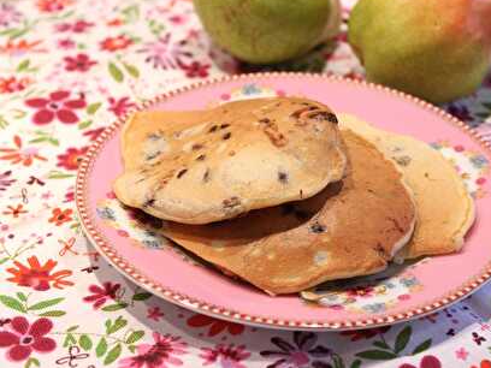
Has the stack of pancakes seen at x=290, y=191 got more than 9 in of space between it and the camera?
Yes
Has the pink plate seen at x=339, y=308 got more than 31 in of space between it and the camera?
No
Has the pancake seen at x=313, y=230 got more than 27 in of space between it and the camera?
No
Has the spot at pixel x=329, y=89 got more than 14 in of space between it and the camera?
Yes
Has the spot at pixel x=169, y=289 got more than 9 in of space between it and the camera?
Yes
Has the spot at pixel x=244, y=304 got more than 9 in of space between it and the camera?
Yes
